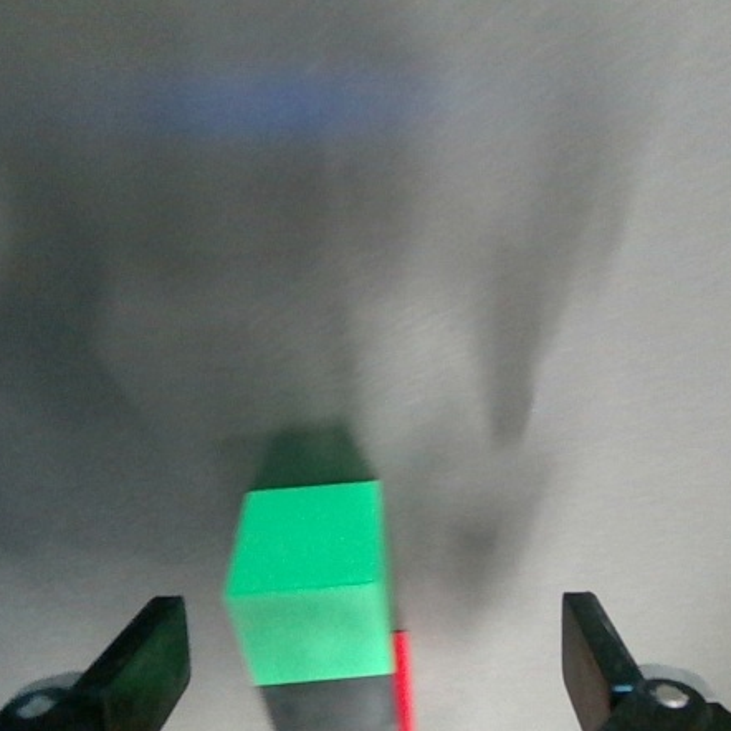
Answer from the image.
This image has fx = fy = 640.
* **the green cube at pixel (306, 592) camera distance:** 13.9cm
* **the green cube at pixel (306, 592) width:** 3.5cm
